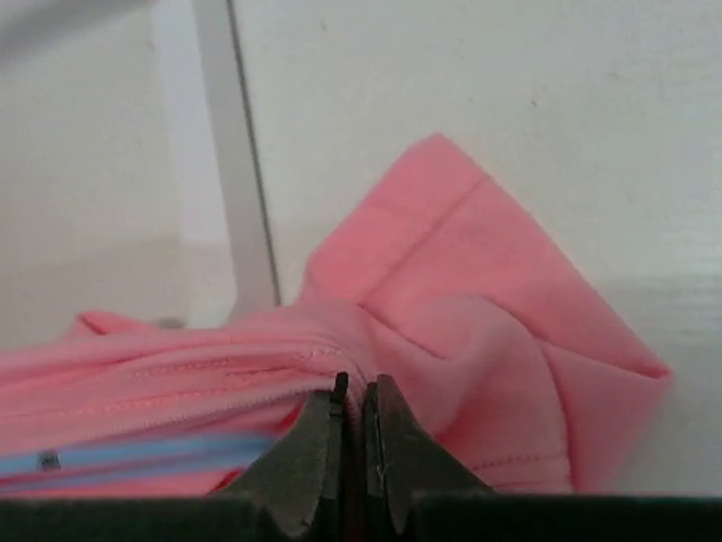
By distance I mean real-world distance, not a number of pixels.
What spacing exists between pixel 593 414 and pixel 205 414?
0.326ft

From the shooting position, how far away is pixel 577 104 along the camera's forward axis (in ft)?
0.59

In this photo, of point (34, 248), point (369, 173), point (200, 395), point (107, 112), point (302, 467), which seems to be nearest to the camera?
point (302, 467)

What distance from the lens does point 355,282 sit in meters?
0.21

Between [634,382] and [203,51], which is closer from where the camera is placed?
[634,382]

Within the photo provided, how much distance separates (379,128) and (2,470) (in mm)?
152

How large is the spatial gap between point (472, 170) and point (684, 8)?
7.0cm

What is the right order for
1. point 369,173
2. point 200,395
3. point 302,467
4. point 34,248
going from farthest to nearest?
point 34,248
point 369,173
point 200,395
point 302,467

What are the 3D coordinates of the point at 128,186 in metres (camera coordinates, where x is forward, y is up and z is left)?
(0.298, 0.040, 0.110)

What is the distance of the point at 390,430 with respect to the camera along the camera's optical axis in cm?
10.4

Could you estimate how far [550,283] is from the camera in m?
0.18

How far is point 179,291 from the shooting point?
270 millimetres

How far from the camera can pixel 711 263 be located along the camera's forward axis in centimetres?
15.7

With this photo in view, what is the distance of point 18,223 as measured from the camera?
13.95 inches

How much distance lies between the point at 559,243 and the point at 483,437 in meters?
0.06

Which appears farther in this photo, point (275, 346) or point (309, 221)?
point (309, 221)

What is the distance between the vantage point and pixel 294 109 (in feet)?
0.80

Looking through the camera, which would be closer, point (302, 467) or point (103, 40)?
point (302, 467)

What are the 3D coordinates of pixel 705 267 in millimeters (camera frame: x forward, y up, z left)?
(158, 1, -87)

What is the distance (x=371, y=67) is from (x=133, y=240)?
141 millimetres

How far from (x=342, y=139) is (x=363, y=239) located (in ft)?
0.13

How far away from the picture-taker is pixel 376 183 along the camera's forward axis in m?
0.22

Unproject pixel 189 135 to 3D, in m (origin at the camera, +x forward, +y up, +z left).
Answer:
(0.249, 0.053, 0.068)
